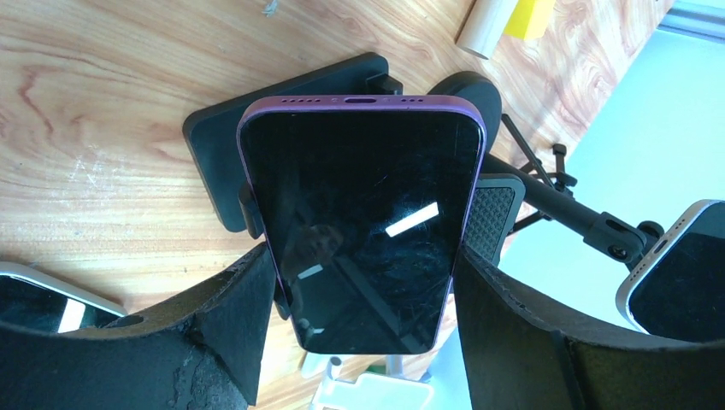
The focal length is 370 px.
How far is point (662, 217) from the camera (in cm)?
53.0
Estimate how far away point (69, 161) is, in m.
0.140
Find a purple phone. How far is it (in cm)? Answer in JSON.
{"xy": [361, 161], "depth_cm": 10.4}
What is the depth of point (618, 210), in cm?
56.5
